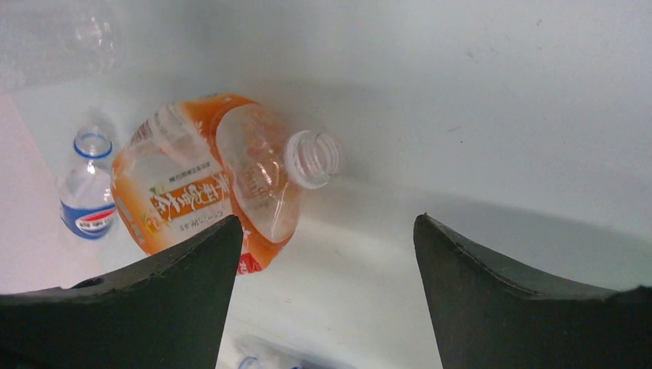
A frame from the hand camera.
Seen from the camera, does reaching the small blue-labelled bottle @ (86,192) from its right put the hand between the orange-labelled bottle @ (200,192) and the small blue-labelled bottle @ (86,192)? Yes
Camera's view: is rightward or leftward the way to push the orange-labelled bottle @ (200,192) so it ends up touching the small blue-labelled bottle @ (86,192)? Leftward
